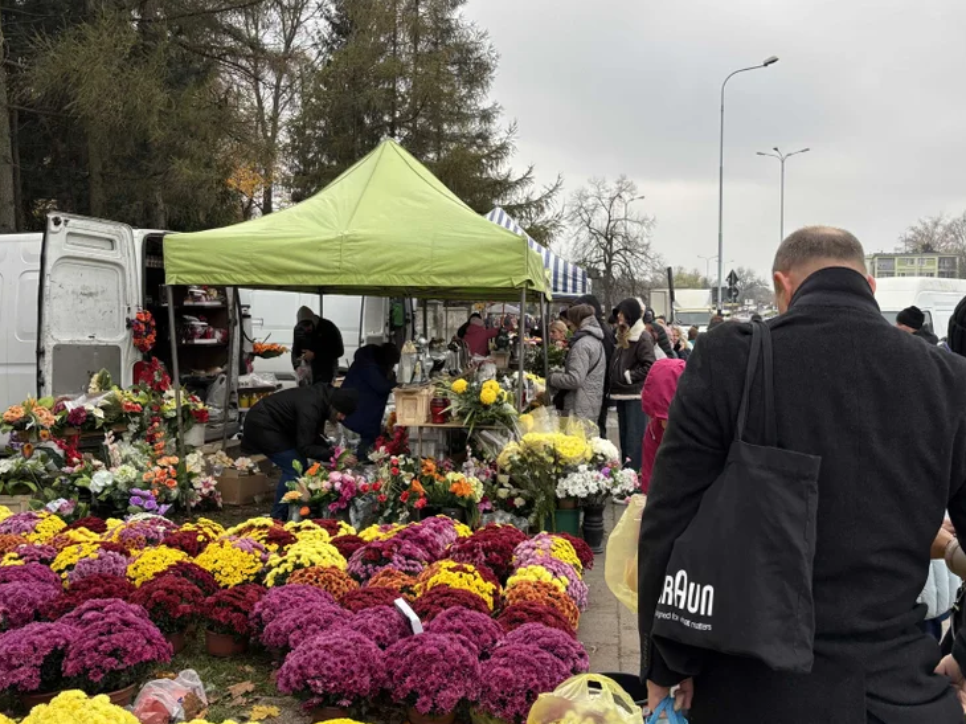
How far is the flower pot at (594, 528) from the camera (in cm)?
650.0
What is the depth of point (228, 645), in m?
4.219
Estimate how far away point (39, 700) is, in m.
3.494
